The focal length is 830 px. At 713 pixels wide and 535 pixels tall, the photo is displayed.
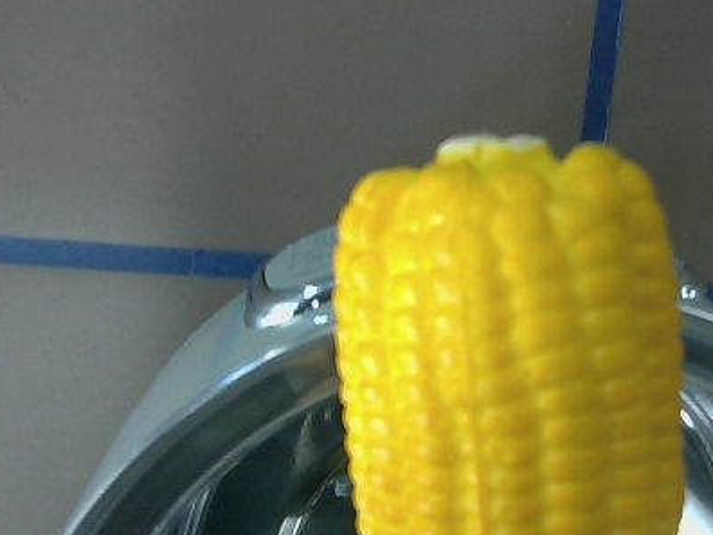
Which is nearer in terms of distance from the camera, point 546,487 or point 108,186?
point 546,487

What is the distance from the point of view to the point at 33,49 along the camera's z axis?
30.8cm

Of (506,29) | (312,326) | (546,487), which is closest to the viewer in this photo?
(546,487)

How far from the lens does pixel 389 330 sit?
0.11 m

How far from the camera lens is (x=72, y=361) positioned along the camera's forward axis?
0.32 meters

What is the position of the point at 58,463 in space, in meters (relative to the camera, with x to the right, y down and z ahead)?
(-0.112, 0.075, 0.326)

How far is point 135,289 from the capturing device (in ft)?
1.04

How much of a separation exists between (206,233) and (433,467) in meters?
0.22

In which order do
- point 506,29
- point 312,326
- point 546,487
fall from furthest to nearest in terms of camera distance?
point 506,29, point 312,326, point 546,487

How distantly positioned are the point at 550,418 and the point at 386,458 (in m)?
0.02

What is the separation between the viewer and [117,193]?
314mm

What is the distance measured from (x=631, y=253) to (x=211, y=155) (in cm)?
22.4

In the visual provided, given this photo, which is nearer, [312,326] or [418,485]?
[418,485]

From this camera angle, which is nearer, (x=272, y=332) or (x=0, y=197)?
(x=272, y=332)

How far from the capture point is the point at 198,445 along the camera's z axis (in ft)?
0.61

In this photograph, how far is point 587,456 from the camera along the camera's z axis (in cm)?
10.9

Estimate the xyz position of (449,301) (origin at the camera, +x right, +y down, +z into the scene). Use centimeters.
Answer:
(1.2, 0.4, 10.8)

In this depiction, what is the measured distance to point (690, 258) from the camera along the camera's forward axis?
12.56 inches

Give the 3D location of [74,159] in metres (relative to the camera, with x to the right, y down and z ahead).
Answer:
(-0.100, -0.038, 0.312)

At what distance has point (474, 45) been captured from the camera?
0.31 metres

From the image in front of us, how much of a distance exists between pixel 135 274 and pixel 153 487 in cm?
14.3

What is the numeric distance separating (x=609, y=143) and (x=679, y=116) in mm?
29

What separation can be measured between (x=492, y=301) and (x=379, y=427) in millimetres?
25
